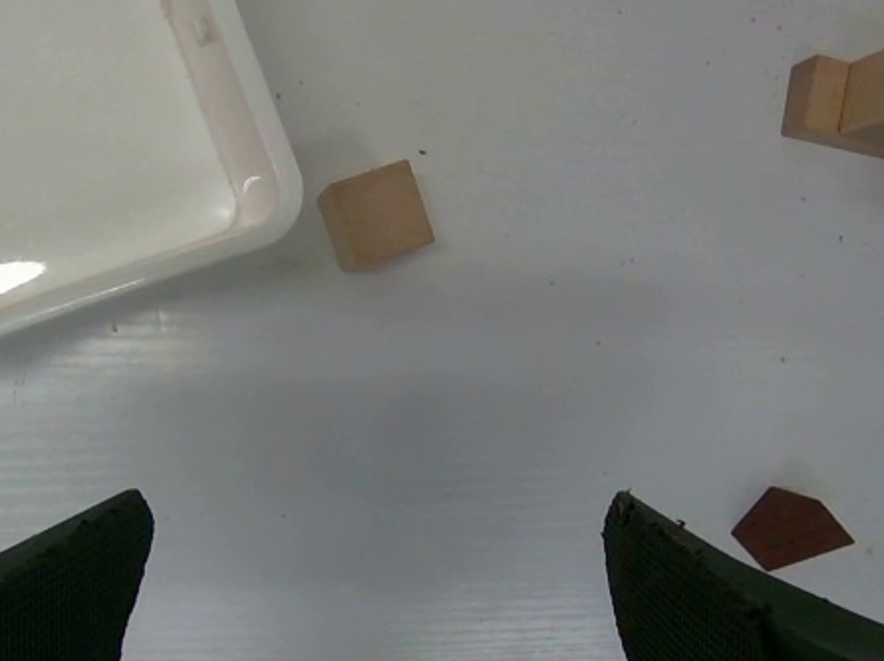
An arm moving in from the image's right side grabs the first object it reaches horizontally. Which is it, the maroon block at pixel <791, 527> or the loose tan cube at pixel <372, 211>?
the maroon block
To make the centring error on the maroon block at pixel <791, 527> worse, should the camera be rotated right or left?
left
